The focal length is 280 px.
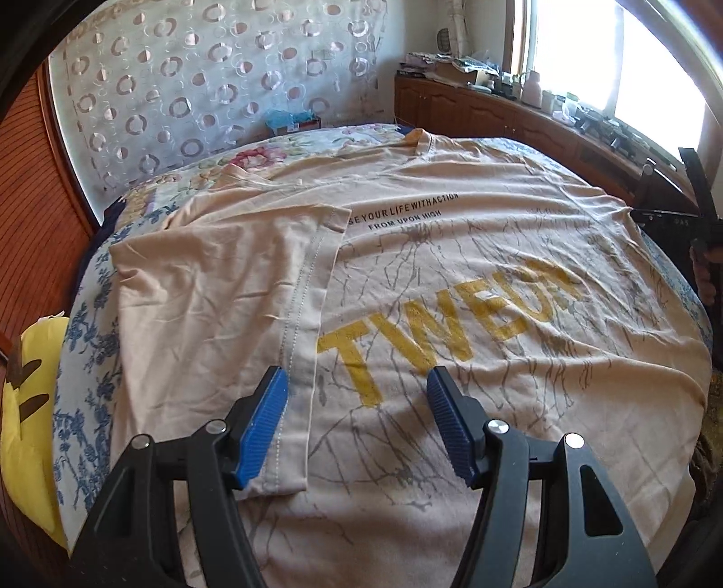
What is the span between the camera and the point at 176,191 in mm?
829

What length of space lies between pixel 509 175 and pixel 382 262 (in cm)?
21.9

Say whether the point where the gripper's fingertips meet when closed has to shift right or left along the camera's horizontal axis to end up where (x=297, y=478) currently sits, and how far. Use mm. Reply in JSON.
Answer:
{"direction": "left", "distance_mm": 25}

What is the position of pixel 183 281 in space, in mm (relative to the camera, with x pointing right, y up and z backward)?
(-119, 13, -162)

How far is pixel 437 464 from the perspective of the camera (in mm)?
99

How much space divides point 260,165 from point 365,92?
132.5 centimetres

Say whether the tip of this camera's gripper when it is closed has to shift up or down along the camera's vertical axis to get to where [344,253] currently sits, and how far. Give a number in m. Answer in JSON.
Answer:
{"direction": "up", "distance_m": 0.065}

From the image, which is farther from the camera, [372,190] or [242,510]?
[372,190]

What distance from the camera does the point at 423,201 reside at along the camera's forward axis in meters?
0.212

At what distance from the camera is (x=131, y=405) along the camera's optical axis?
103 mm

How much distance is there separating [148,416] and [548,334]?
228 millimetres

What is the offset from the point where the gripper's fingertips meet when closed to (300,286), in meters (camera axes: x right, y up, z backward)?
(-0.032, 0.043, -0.021)

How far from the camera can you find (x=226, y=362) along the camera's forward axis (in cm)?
12.8

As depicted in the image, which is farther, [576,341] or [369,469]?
[576,341]

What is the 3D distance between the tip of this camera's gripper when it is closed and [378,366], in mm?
10

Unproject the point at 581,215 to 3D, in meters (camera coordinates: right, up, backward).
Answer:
(0.239, 0.092, -0.218)

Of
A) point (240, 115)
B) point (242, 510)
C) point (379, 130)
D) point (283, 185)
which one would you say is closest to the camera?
point (242, 510)

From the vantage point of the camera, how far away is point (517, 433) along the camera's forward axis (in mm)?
67

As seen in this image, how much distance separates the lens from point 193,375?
12.3 cm

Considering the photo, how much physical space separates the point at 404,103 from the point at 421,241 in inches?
85.01

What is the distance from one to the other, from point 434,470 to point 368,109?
2.245m

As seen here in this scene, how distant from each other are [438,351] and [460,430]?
61 mm

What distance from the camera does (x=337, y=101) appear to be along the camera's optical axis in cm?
161.1

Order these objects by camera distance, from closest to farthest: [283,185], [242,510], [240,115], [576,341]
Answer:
[242,510] → [576,341] → [283,185] → [240,115]

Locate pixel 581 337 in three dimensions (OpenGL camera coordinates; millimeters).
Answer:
(139, -23, -133)

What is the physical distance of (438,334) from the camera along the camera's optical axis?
14.0cm
